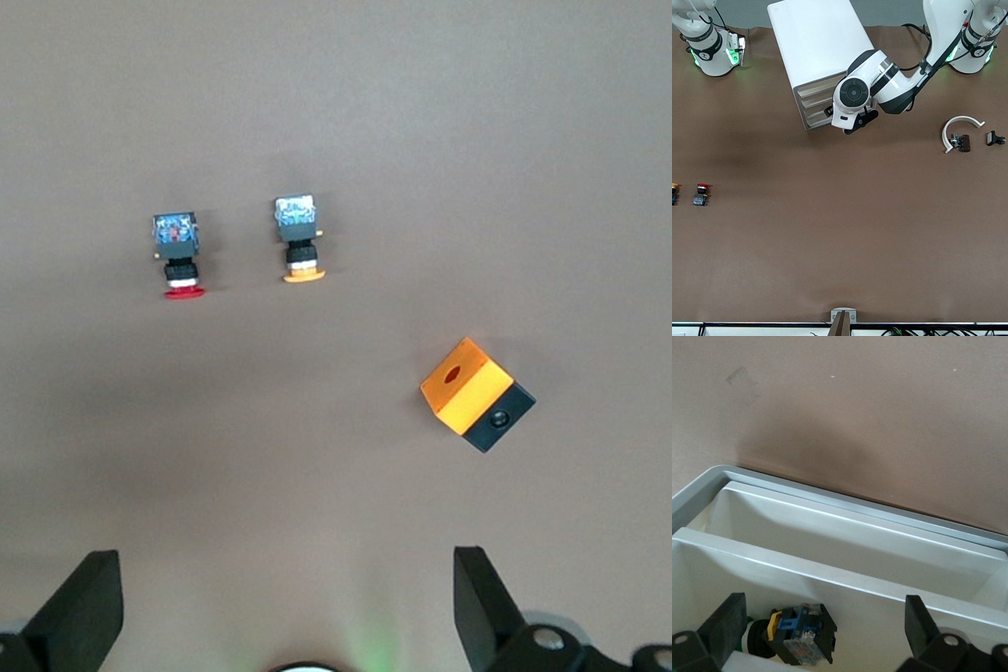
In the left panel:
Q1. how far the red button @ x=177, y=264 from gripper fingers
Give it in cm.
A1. about 40.1 cm

